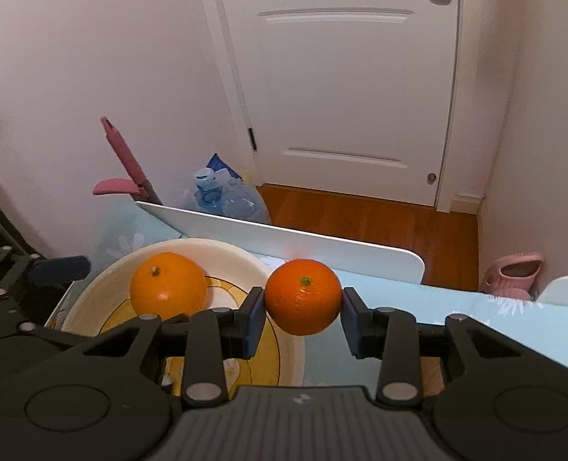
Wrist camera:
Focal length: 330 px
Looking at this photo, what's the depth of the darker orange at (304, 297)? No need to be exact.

~13 cm

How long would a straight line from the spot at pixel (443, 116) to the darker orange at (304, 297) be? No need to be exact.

~106 cm

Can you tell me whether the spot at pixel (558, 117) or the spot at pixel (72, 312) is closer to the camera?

The spot at pixel (72, 312)

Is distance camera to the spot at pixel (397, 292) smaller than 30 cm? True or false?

True

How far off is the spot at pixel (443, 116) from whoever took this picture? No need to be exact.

~96 cm

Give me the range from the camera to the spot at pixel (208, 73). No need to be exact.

~107 cm

